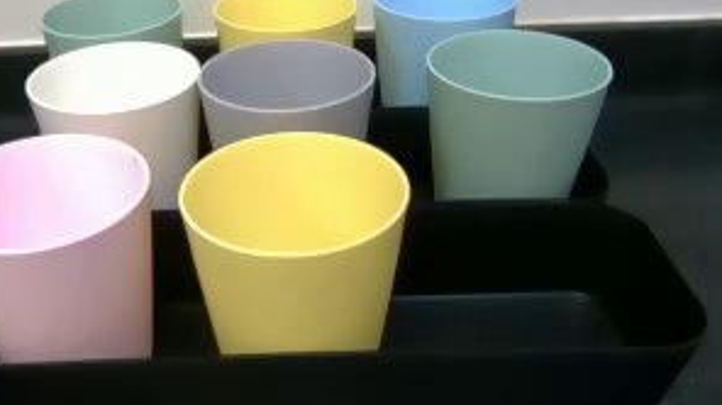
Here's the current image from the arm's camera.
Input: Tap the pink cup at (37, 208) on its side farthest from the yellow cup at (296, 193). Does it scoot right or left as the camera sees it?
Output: Right.
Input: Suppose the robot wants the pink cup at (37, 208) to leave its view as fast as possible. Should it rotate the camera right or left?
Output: Right.
